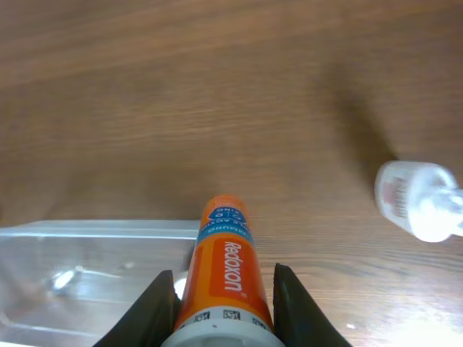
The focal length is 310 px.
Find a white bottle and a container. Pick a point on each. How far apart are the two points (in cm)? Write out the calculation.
White bottle: at (436, 210), depth ~ 22.2 cm
Container: at (56, 275), depth ~ 43.8 cm
Offset in the image plane ~ 39.7 cm
Depth offset = 43.8 - 22.2 = 21.6 cm
Straight-line distance = sqrt(offset in the image plane**2 + depth offset**2) = sqrt(39.7**2 + 21.6**2) = 45.2 cm
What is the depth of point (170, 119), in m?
0.384
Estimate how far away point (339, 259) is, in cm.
34.9
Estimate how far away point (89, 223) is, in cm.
42.0
